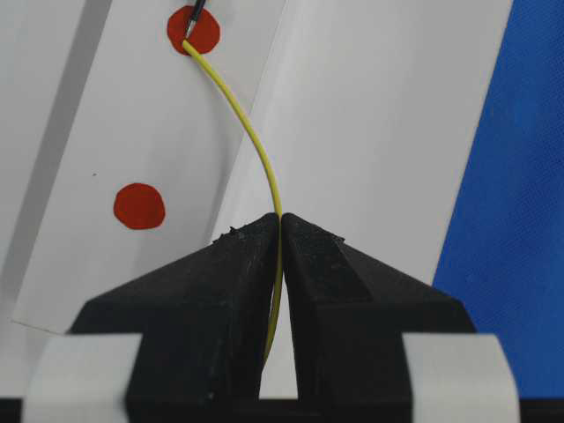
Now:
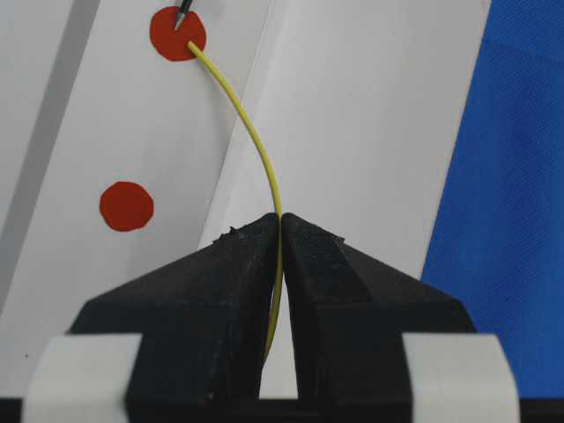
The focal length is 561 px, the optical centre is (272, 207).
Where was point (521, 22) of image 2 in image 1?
out of view
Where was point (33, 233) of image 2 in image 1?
[101, 55]
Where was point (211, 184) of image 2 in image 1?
[276, 13]
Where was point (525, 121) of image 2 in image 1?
out of view
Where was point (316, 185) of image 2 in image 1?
[372, 36]
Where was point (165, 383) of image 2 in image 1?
on the gripper
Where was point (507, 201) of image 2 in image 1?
[557, 63]
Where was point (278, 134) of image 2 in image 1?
out of view
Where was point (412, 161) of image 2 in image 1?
[466, 18]
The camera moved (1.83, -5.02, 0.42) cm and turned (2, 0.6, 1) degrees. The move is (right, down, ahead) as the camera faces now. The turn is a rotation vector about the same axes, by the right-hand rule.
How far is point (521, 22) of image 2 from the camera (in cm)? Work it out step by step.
Match in image 1: out of view, so can't triangulate
Depth ≈ 22.8 cm
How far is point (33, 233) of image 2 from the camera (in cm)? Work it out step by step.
Match in image 1: (101, 55)
Lens distortion: small
Without the rotation = (101, 55) rotated by (-2, -0.6, -1) degrees = (94, 78)
Disparity in y = 78 - 233 = -155 px
Pixels from centre = 78 - 207 = -129 px
Depth = (focal length · move down - pixels from centre · move ahead) / disparity = (561 · (-5.02) - (-129) · 0.42) / (-155) = (-2816.22 - (-54.18)) / (-155) = -2762.04 / (-155) = 17.8 cm
